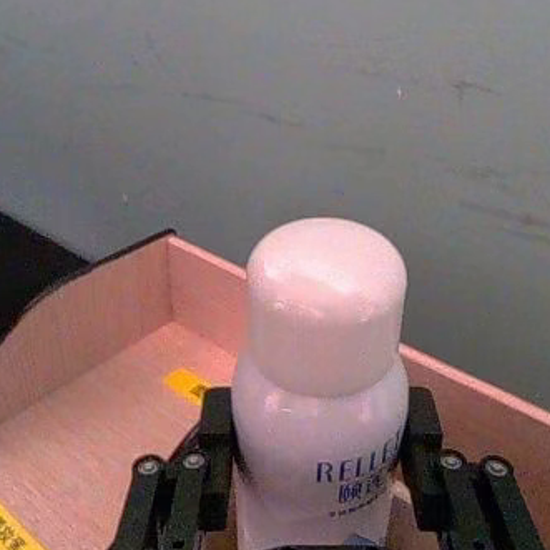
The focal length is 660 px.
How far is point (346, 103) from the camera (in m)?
0.358
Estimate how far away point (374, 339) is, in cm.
13.0
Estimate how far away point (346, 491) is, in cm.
14.3
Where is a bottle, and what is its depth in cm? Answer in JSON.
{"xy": [318, 384], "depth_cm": 13.3}
